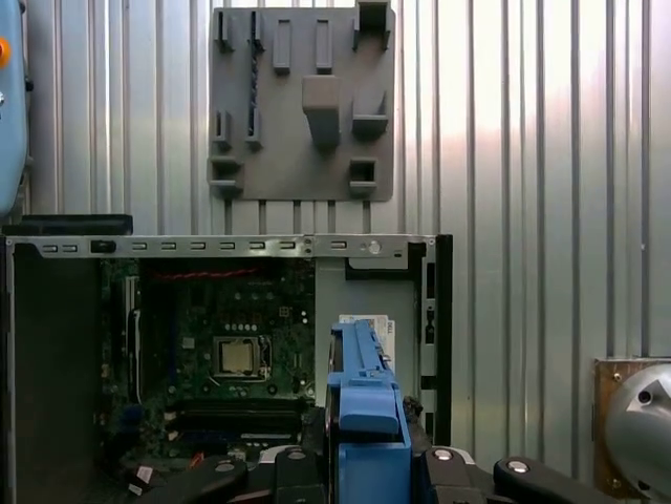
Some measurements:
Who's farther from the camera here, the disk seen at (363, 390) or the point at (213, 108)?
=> The point at (213, 108).
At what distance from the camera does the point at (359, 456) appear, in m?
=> 0.119 meters.
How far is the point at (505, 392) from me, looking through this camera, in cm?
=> 47.3 centimeters.
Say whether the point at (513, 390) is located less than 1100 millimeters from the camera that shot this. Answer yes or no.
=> Yes.
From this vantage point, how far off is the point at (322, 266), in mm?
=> 318 millimeters.
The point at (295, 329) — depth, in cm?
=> 46.1 centimeters.
